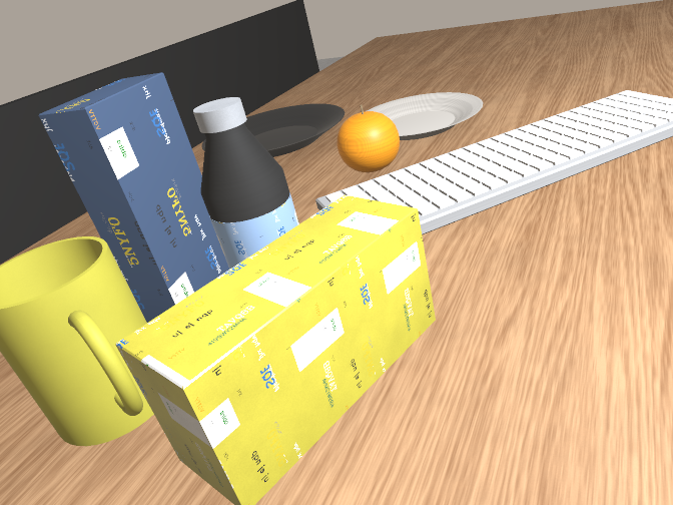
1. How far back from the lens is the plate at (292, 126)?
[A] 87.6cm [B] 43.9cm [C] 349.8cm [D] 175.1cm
A
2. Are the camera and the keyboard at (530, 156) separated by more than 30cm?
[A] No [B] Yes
B
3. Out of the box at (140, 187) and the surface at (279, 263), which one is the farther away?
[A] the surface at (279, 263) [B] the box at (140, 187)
B
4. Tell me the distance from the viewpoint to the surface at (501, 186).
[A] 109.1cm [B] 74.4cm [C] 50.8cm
C
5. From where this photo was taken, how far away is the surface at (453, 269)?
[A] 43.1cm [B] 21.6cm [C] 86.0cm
A
